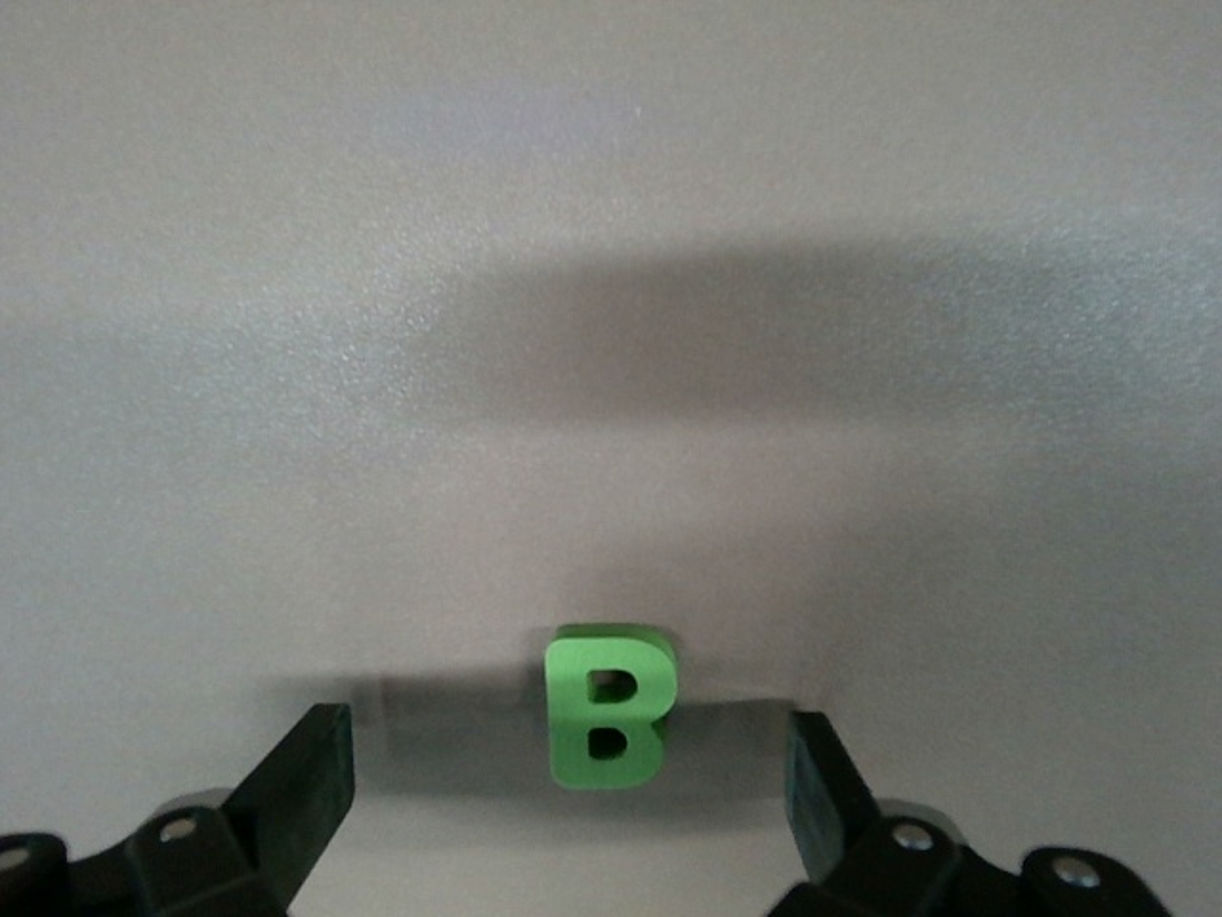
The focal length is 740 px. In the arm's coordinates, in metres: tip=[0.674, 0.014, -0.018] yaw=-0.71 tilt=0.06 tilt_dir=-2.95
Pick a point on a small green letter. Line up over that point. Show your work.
Small green letter: pixel (613, 673)
Going straight down, the gripper lands at: (570, 746)
Gap right in the picture: about 0.010 m
Gap up in the picture: about 0.023 m
Picture right, in the arm's axes = (cos(yaw), sin(yaw)) = (cos(-0.71), sin(-0.71)) = (0.758, -0.652)
Picture up, in the arm's axes = (-sin(yaw), cos(yaw)) = (0.652, 0.758)
Move = gap right * picture right + gap up * picture up = 0.010 * (0.758, -0.652) + 0.023 * (0.652, 0.758) = (0.023, 0.011) m
Goal = tip + move = (0.674, 0.014) + (0.023, 0.011) = (0.697, 0.025) m
Length of the move = sqrt(0.023^2 + 0.011^2) = 0.025 m
Already lined up (within 0.02 m)? 0.025 >= 0.02, so no
